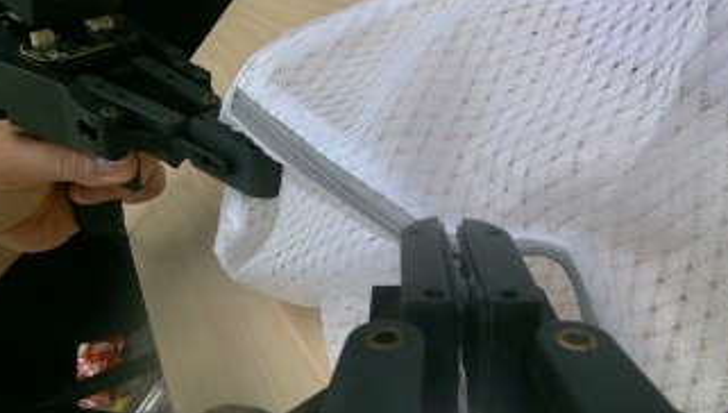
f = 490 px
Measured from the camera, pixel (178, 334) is 12.0 in away.
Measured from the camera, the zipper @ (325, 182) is 6.5 in away.
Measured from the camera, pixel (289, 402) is 8.7 in away.
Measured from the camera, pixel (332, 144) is 6.5 in away.
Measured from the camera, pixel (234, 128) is 7.3 in away.
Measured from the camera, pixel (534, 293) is 2.9 in away.
